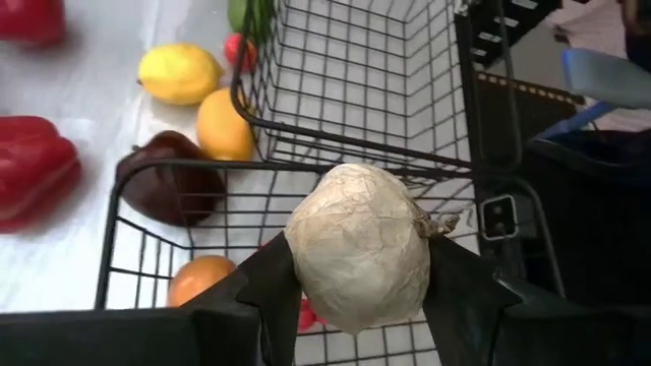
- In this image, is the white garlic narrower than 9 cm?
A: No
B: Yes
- B
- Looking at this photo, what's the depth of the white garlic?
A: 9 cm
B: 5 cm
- A
